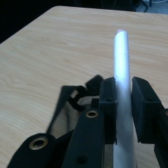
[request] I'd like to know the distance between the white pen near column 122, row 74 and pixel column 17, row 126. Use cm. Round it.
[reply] Around 25 centimetres.
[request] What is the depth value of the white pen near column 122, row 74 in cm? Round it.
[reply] Looks like 10 centimetres.
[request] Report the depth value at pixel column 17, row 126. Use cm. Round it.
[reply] 29 centimetres.
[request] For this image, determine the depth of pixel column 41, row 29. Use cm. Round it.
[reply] Pixel column 41, row 29 sits about 52 centimetres away.
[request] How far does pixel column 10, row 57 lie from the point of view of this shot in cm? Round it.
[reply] Depth: 45 centimetres.
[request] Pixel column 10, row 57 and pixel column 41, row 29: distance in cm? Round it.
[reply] roughly 14 centimetres
